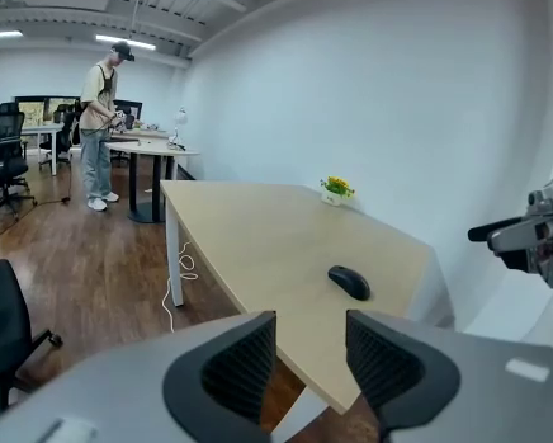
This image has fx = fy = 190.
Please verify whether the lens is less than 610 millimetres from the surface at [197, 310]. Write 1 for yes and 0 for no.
0
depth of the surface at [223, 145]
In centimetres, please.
Roughly 239.5 centimetres.
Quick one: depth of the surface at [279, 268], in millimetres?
It's roughly 445 millimetres from the lens.
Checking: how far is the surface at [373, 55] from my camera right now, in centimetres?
Roughly 90.1 centimetres from the viewpoint.
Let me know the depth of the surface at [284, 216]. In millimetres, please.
Roughly 767 millimetres.
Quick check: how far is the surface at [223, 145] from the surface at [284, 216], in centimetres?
Just about 202.2 centimetres.
